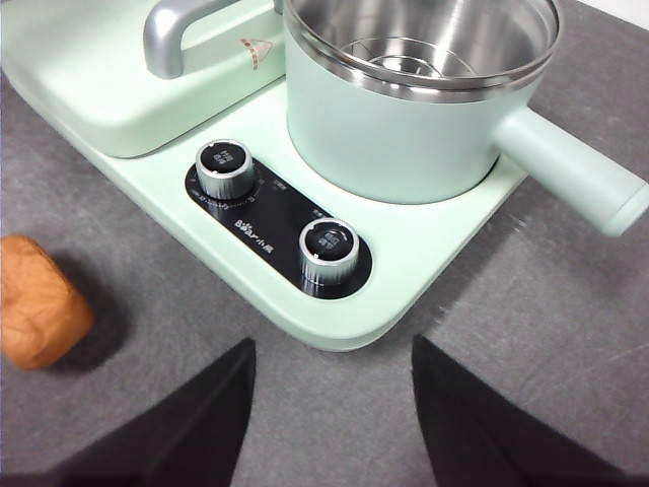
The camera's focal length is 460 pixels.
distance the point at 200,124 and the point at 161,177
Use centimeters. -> 5.1cm.
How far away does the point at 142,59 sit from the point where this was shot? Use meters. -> 0.295m.
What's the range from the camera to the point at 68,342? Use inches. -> 9.8in.
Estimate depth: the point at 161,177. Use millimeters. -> 286mm.
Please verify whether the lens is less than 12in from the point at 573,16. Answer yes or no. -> No.
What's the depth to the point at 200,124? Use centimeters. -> 31.4cm.
